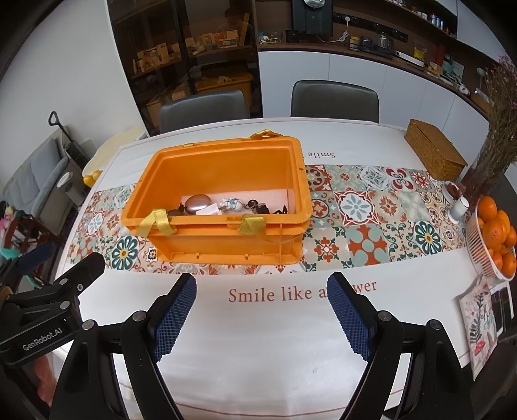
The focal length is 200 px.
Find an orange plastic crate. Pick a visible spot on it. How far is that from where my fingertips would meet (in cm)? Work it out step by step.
Where the fingertips would meet: at (263, 277), depth ≈ 12.9 cm
Orange plastic crate: at (226, 249), depth ≈ 34.0 cm
Forward = object depth − fingertip depth = 34.0 − 12.9 = 21.1 cm
Right of the fingertips ≈ -6.2 cm
Down from the fingertips ≈ 0.9 cm
Total distance = √(forward² + right² + down²) = √(21.1² + (-6.2)² + 0.9²) = 22.0 cm
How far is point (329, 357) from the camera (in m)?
0.259
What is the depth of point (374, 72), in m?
0.788
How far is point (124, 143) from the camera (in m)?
1.238
